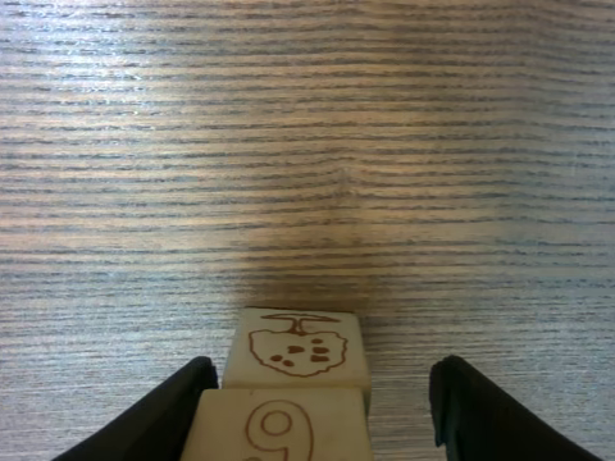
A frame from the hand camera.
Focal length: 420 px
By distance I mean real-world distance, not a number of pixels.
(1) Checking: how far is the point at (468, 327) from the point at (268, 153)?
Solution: 0.072 m
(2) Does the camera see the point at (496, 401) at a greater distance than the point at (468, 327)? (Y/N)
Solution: N
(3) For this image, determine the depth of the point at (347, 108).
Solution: 0.094 m
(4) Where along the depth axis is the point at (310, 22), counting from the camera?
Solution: 0.089 m
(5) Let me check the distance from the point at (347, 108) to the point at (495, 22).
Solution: 0.037 m
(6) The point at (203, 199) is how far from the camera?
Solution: 0.102 m
